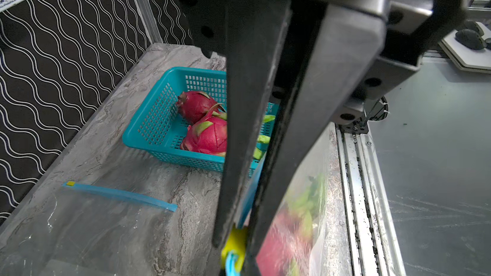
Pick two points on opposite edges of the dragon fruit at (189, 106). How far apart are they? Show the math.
Real size ~ 8.1 cm
Edges: (181, 115), (205, 92)
Apparent size = sqrt((205 - 181)**2 + (115 - 92)**2) = 33 px
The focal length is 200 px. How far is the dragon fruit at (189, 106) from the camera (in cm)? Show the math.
Distance from the camera = focal length * real size / apparent size = 200 * 8.1 / 33 = 49.1 cm
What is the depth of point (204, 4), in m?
0.070
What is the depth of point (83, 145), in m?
0.537
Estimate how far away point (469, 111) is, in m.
0.559
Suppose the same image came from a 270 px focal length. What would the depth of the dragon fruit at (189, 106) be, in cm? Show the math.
Distance from the camera = focal length * real size / apparent size = 270 * 8.1 / 33 = 66.3 cm
